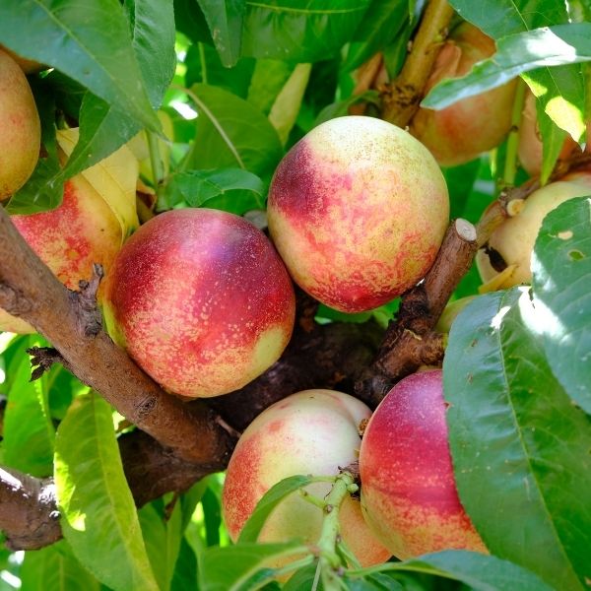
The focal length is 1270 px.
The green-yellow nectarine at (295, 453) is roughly 0.05 meters across.
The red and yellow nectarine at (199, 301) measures 0.07 meters across.
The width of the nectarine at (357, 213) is 0.07 meters.
